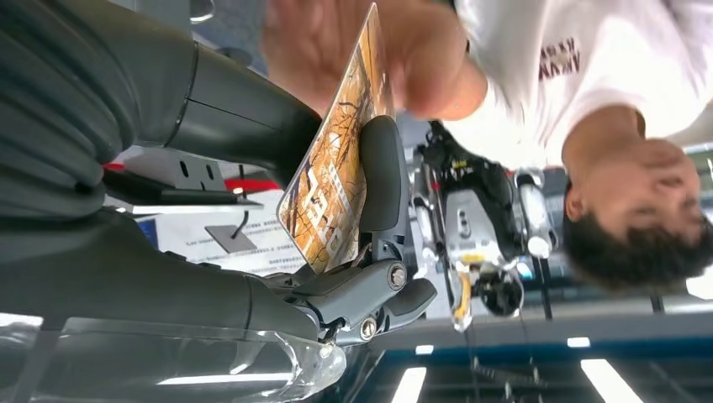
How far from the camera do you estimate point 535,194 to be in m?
1.476

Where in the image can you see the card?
(335, 169)
